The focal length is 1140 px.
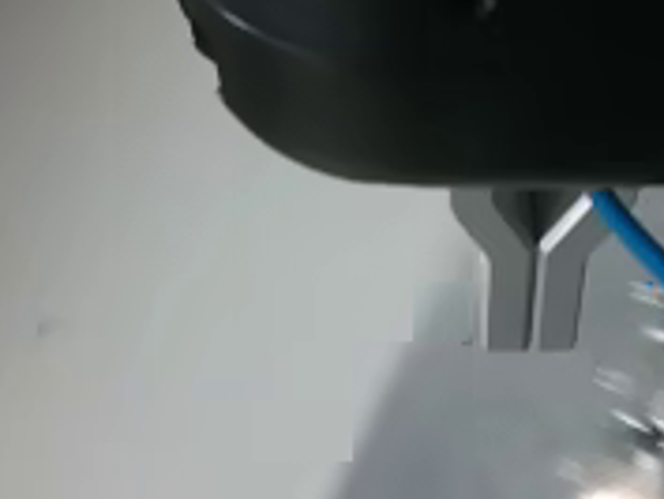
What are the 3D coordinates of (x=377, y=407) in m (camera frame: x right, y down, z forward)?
(0.010, 0.034, 0.247)

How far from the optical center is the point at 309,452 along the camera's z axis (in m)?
0.250

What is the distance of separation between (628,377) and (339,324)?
7.2 centimetres

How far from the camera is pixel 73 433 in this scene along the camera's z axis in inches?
11.40

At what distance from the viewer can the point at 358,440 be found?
0.245m

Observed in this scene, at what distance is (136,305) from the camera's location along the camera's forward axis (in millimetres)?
301

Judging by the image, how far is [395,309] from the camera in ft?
0.847

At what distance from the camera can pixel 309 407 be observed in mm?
257

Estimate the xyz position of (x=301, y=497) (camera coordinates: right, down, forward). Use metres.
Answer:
(-0.006, 0.053, 0.245)

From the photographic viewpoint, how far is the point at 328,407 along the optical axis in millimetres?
254

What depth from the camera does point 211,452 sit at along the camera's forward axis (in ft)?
0.866

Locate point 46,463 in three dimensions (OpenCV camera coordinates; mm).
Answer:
(-70, 53, 289)

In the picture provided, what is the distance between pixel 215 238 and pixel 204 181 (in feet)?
0.068

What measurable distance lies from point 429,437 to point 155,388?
0.079m

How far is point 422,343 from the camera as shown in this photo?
250 millimetres
